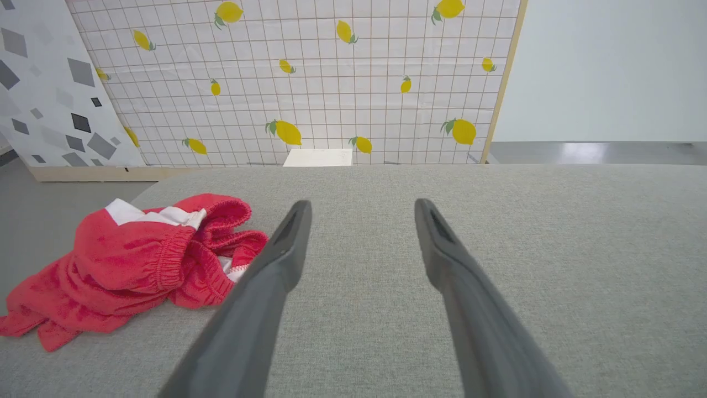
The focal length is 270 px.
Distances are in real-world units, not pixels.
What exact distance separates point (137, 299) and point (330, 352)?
0.529ft

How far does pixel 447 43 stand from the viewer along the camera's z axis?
74.9 cm

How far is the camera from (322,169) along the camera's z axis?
0.434 m

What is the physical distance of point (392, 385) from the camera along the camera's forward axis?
181 mm

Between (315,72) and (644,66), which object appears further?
(644,66)

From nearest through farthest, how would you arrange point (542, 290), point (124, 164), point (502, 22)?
point (542, 290) → point (502, 22) → point (124, 164)

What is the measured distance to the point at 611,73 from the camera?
932 millimetres

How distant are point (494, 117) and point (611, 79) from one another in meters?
0.532

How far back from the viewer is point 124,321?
0.713 feet

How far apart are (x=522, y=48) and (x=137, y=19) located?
1.197 m

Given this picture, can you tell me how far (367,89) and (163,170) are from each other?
0.835 m

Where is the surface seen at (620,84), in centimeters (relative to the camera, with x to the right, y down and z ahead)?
(100.1, -38.5, 95.4)

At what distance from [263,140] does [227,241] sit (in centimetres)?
75.5

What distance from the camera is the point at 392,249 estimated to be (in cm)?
27.6

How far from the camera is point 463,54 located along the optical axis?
0.763 metres

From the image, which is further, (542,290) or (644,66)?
(644,66)

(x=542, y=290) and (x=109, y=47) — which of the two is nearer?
(x=542, y=290)

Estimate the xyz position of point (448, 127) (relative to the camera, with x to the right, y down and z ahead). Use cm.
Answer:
(32.2, -20.1, 89.0)

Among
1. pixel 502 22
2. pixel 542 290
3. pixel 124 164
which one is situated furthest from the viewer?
pixel 124 164

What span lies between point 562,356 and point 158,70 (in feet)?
3.564

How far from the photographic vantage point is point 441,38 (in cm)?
74.3

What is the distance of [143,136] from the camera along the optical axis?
3.117 feet

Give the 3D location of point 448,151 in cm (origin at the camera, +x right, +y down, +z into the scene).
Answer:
(33.9, -13.1, 93.8)
